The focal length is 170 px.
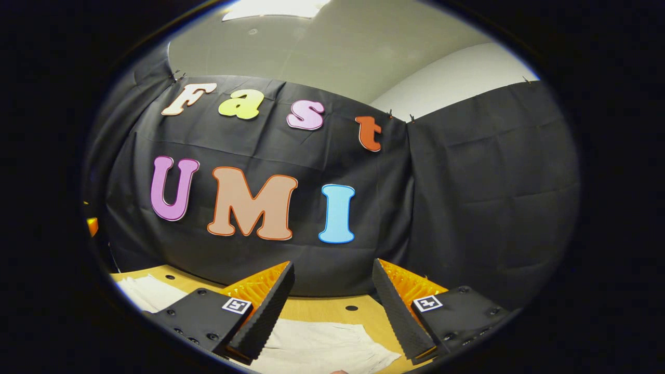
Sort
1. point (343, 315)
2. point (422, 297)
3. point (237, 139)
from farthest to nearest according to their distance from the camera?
1. point (237, 139)
2. point (343, 315)
3. point (422, 297)

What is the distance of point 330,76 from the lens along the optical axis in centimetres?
201.0

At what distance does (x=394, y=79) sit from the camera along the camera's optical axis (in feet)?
6.064

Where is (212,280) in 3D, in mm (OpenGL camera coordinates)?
(-548, -458, -496)

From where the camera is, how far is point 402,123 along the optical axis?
1201 millimetres

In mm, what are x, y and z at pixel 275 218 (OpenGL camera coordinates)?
(-240, -129, -659)

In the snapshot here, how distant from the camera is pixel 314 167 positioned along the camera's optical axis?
773 millimetres

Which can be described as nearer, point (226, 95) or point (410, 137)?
point (226, 95)

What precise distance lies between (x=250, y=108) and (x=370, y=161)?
773 millimetres

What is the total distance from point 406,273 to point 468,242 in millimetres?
868

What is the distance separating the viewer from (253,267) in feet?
1.879

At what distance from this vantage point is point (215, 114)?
2.048 ft

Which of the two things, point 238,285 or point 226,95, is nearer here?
point 238,285

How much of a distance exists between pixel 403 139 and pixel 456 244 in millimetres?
932

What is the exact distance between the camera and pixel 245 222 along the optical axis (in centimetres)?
60.9

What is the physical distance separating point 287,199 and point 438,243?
0.870m

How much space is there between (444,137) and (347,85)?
2.083 metres

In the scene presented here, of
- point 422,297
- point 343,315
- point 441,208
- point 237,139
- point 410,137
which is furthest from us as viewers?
point 410,137

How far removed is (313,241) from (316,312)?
1.198 feet

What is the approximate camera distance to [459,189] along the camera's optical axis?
2.493 feet

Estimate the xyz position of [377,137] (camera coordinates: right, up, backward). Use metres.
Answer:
(0.301, 0.409, -1.030)

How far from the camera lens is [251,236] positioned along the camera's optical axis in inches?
23.84

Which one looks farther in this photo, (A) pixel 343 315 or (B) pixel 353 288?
(B) pixel 353 288
